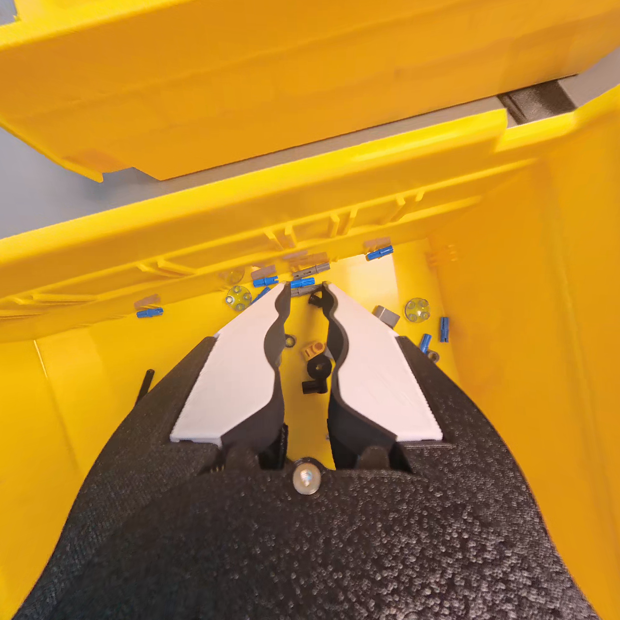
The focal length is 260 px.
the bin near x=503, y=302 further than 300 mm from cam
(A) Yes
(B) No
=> B
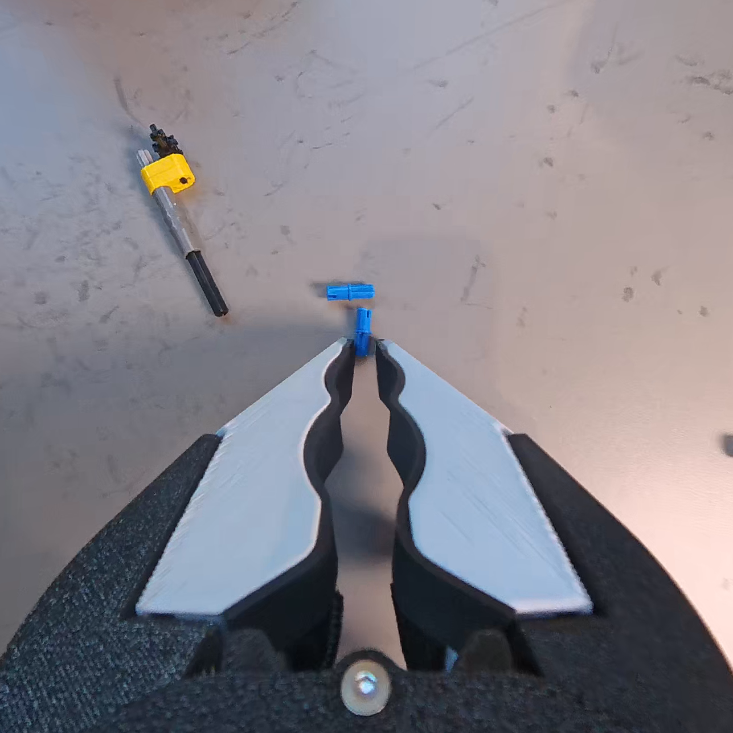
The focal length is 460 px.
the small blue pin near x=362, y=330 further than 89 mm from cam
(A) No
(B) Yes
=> B
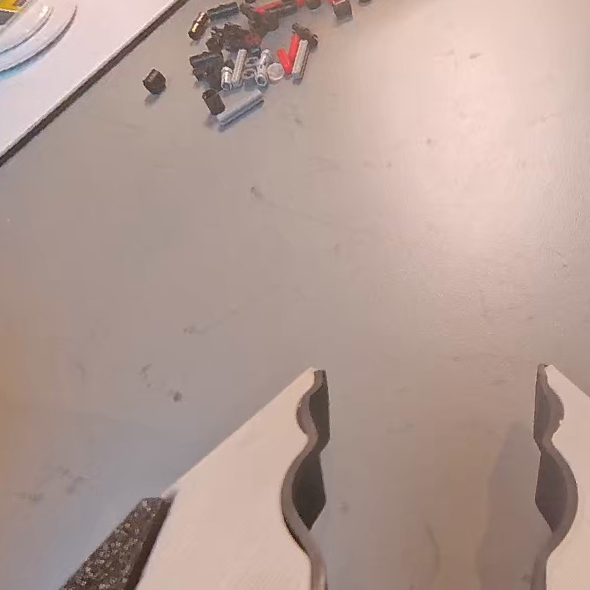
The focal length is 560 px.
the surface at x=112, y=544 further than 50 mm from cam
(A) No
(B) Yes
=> B
